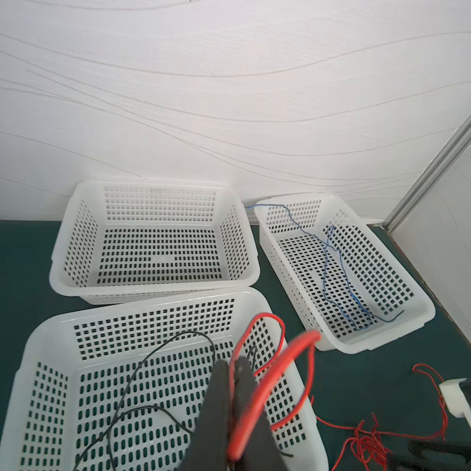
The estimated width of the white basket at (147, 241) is 35.6 cm.
